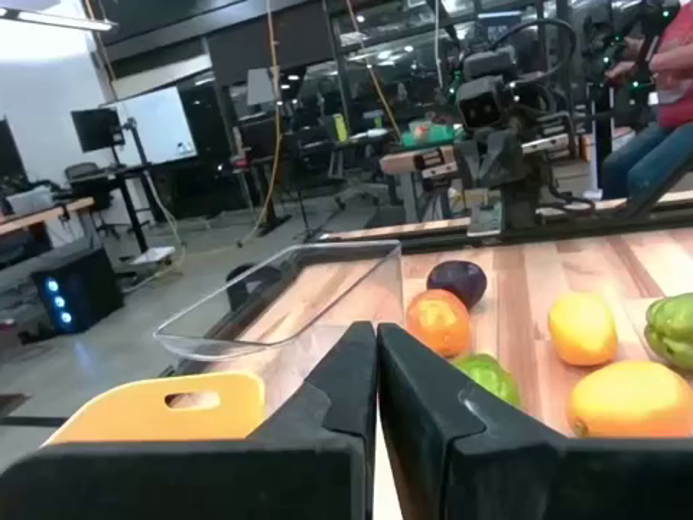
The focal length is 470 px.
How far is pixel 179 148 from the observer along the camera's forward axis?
4.441 m

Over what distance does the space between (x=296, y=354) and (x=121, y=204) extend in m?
5.075

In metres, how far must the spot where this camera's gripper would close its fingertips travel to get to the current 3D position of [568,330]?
0.339

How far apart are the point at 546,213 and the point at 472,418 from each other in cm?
73.4

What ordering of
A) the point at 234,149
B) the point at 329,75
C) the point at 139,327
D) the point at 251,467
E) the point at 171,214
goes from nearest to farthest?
the point at 251,467
the point at 139,327
the point at 329,75
the point at 234,149
the point at 171,214

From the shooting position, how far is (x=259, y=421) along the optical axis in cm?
32.6

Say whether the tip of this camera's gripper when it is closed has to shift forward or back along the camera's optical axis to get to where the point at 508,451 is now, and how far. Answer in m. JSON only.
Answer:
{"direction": "back", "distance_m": 0.066}

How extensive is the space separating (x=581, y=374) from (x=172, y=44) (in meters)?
5.033

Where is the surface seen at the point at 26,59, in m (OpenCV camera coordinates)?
(-2.930, -1.830, 4.151)

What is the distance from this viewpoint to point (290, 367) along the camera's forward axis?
1.117 ft

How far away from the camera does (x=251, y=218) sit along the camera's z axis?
505.8 cm

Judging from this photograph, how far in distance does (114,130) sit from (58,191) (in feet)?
2.044

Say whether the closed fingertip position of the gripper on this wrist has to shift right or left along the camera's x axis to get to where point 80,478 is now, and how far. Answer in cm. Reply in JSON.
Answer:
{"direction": "left", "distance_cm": 2.7}

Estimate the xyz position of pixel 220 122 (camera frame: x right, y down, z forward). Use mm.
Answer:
(-1222, -1326, 4465)

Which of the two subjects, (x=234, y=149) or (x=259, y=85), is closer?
(x=259, y=85)

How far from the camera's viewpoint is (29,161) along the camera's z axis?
13.302 ft

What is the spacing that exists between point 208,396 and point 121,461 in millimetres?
344

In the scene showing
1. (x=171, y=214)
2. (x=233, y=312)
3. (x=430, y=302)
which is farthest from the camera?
(x=171, y=214)

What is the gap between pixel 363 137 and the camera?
3.750 meters

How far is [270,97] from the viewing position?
4095 mm

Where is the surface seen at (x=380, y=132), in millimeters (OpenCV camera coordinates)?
(263, -1012, 3729)

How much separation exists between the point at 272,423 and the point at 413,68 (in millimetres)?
4384

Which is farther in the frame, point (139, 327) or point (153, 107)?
point (153, 107)

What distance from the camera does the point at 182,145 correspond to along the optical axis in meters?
4.426

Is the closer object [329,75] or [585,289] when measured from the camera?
[585,289]

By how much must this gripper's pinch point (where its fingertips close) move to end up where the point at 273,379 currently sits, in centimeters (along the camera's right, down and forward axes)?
(-6.0, 6.6, 22.7)

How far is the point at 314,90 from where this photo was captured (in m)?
4.105
